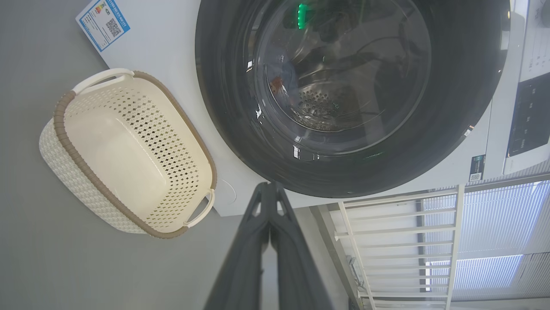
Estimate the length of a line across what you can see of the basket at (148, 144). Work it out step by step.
True size ≈ 23.3 cm
Edges: (80, 200), (186, 115)
Apparent size = √((186 - 80)² + (200 - 115)²) = 136 px
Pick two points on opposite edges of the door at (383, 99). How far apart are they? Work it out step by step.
True size ≈ 45.8 cm
Edges: (203, 99), (490, 99)
Apparent size = 490 - 203 = 287 px
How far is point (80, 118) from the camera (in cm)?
36.9
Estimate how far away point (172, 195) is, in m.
0.495
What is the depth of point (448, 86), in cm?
31.2
